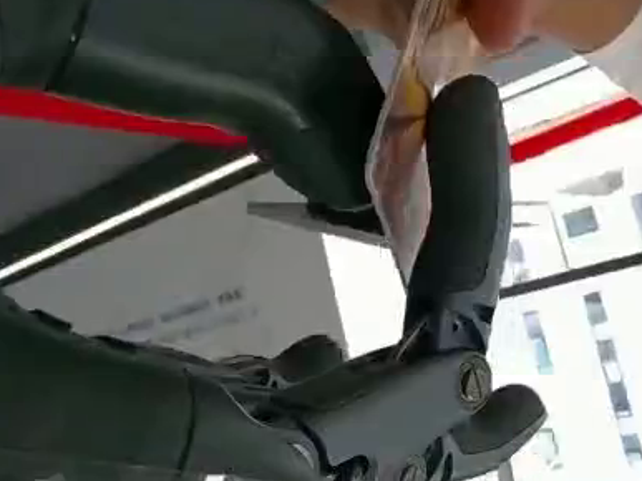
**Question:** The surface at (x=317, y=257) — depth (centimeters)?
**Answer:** 316.5 cm.

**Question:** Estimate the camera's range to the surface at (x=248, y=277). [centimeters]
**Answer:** 343.6 cm.

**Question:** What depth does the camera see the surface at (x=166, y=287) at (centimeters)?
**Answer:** 380.8 cm.

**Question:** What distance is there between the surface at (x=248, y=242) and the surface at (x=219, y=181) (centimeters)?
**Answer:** 34.9 cm.

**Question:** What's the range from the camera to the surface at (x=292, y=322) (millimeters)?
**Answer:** 3267 mm.

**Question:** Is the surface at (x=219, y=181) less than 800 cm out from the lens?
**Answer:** Yep.

